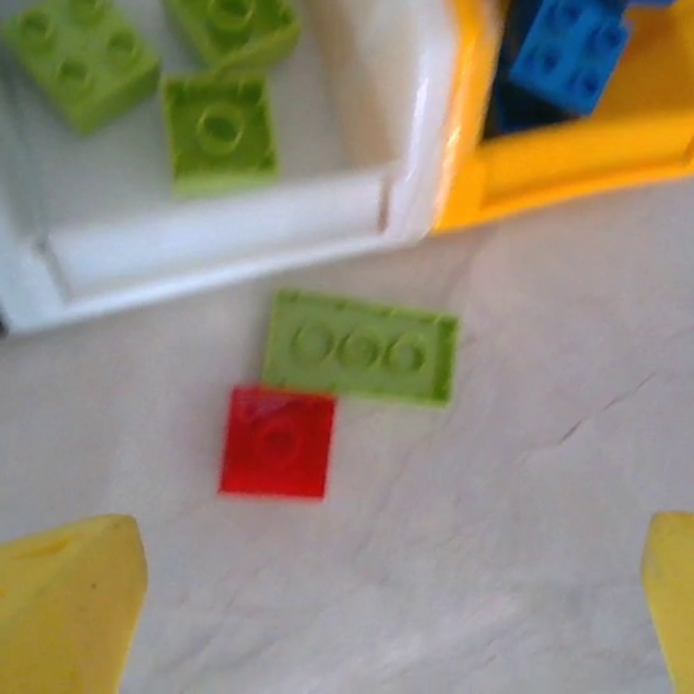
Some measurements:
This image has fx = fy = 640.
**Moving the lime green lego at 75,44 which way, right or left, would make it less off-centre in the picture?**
right

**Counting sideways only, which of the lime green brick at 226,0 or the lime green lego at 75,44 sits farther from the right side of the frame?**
the lime green lego

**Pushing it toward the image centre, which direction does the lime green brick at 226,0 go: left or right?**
right

